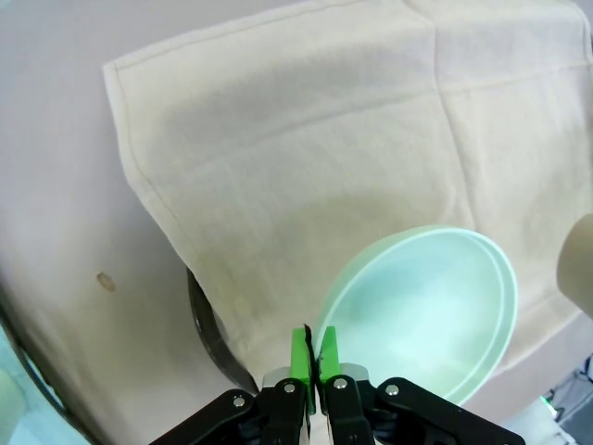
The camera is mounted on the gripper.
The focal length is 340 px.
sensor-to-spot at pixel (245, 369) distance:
23.4 cm
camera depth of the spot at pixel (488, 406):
34.8 cm
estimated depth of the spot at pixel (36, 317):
18.7 cm
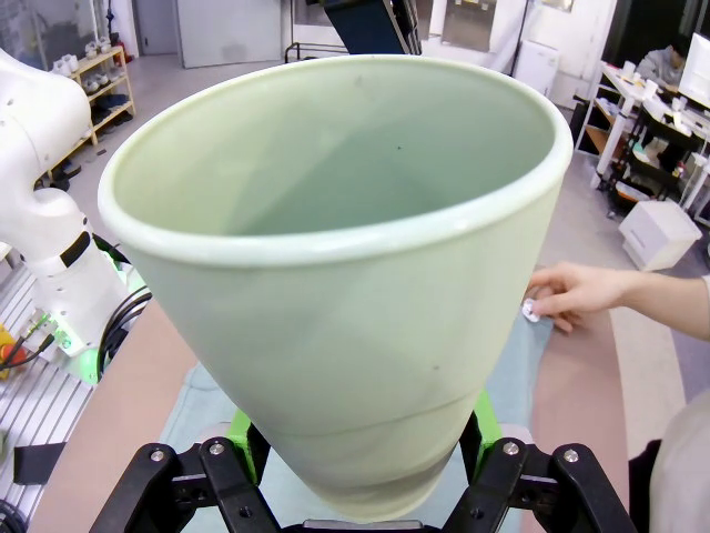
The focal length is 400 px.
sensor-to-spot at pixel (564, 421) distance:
37.8 cm
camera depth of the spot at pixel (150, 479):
7.7 cm
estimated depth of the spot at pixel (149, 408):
36.5 cm
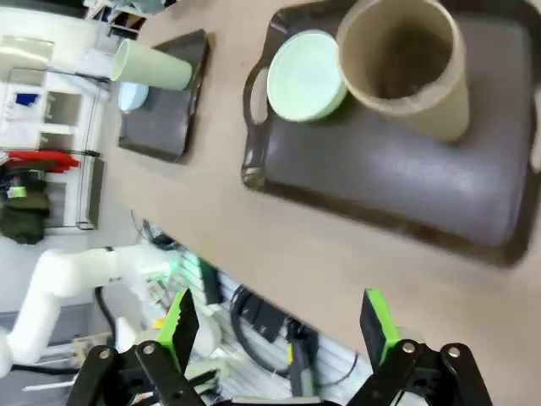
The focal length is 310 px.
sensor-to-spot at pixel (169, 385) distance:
7.5 cm
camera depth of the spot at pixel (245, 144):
45.0 cm
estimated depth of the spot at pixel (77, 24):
280.4 cm
